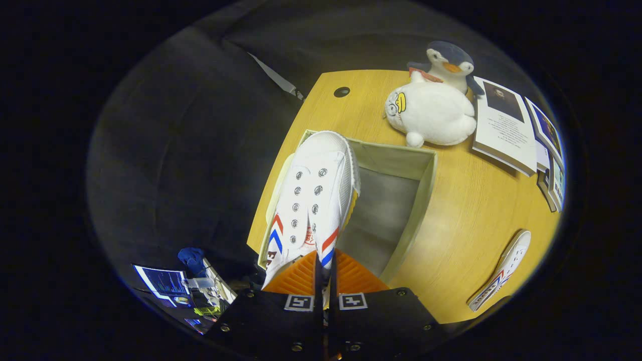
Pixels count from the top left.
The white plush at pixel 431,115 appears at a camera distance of 22.3cm.
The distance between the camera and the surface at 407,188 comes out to 31.4cm.
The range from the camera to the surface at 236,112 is 66.2cm.
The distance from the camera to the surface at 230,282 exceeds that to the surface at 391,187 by 61.9cm.
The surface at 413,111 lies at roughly 24.4cm from the camera.
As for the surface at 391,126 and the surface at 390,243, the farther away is the surface at 391,126.
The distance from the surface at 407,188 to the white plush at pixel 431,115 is 17.6cm.
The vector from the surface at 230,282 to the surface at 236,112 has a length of 139.4cm.
